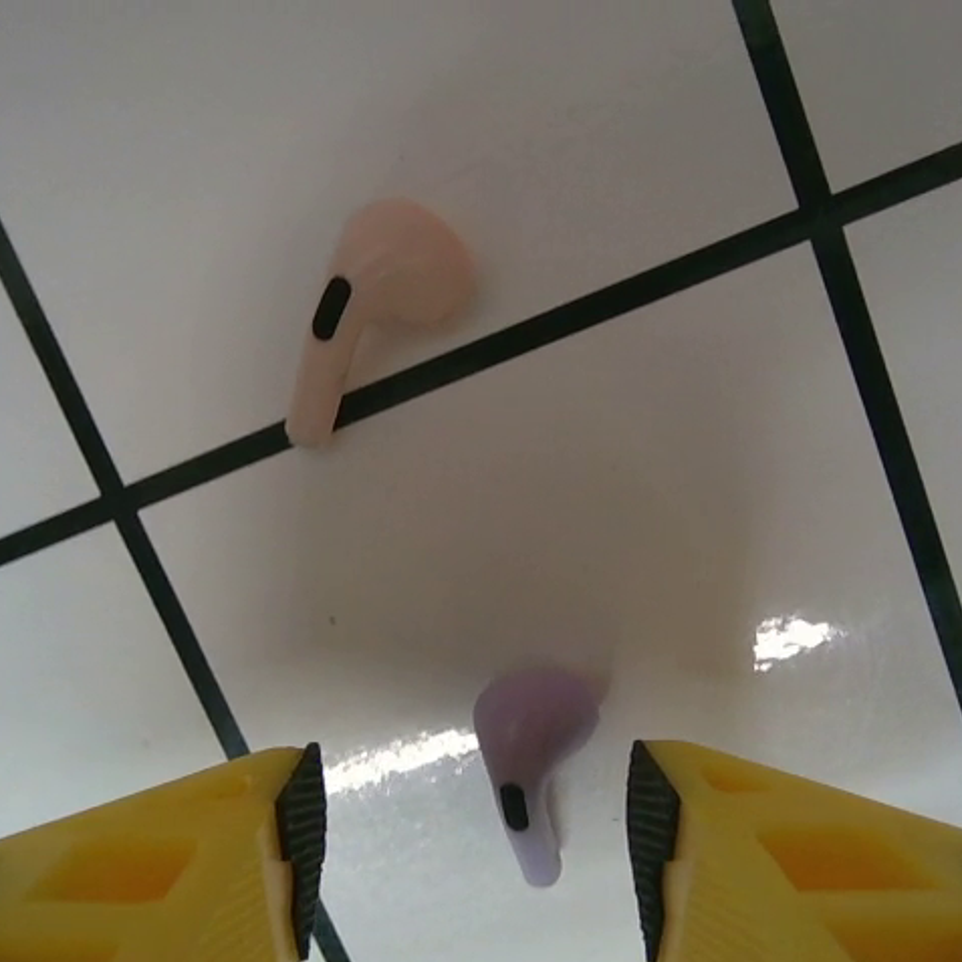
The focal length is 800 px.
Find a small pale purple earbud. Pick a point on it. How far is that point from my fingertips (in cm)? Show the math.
Where the fingertips would meet: at (474, 786), depth ~ 9.3 cm
Small pale purple earbud: at (535, 714), depth ~ 11.0 cm
Ahead = object depth - fingertip depth = 11.0 - 9.3 = 1.7 cm
Right of the fingertips ~ 0.9 cm
Down from the fingertips ~ -0.4 cm
Straight-line distance = sqrt(ahead**2 + right**2 + down**2) = sqrt(1.7**2 + 0.9**2 + (-0.4)**2) = 2.0 cm
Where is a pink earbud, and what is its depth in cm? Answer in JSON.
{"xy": [402, 267], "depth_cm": 10.0}
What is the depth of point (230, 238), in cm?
10.4
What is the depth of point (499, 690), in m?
0.112
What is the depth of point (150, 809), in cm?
7.4
